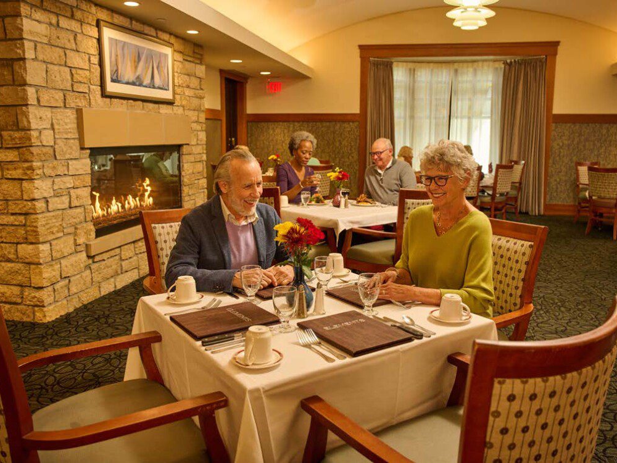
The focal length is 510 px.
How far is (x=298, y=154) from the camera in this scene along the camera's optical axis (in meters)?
5.12

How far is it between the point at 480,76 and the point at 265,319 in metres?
9.14

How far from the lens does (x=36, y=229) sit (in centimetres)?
357

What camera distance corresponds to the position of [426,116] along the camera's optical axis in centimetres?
985

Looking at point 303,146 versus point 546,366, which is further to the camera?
point 303,146

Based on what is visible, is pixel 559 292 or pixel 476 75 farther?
pixel 476 75

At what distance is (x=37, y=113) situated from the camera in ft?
11.6

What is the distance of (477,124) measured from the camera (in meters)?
9.70

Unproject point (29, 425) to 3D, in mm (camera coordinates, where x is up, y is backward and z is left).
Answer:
(-487, -1282, 703)

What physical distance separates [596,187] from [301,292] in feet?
21.8

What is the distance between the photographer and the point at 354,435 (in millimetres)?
1222

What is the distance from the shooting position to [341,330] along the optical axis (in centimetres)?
162

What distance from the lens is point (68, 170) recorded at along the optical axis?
3859 millimetres

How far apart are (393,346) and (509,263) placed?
1.08m

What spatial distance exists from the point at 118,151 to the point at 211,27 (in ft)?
5.04

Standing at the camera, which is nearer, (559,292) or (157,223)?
(157,223)

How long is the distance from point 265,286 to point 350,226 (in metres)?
2.08

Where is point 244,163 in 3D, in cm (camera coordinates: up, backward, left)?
(31, -233, 30)

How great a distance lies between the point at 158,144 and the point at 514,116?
6.78 meters

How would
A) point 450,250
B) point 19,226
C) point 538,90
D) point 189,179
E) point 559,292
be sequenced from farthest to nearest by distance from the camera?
point 538,90 → point 189,179 → point 559,292 → point 19,226 → point 450,250

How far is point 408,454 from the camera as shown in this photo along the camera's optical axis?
1.42 metres

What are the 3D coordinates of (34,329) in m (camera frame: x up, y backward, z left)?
(-0.69, -3.55, 1.91)

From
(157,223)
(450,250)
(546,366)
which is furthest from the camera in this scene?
(157,223)
